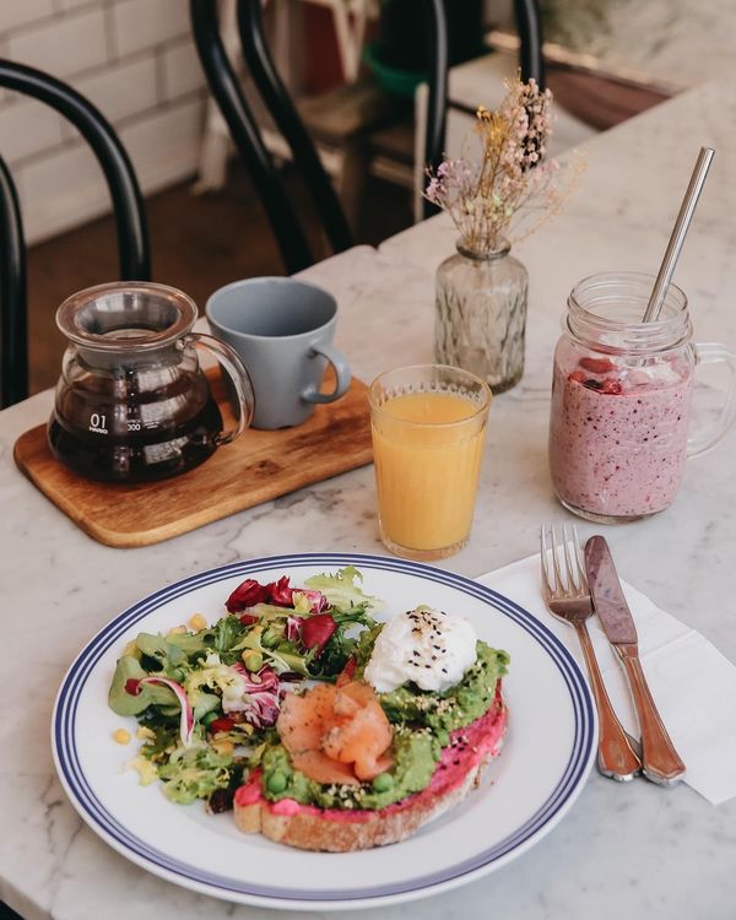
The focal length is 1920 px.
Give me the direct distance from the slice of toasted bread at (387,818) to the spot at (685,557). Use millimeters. About 297 mm.
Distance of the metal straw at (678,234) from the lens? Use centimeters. I'd estimate 109 cm.
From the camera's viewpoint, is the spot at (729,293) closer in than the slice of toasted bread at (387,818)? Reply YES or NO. NO.
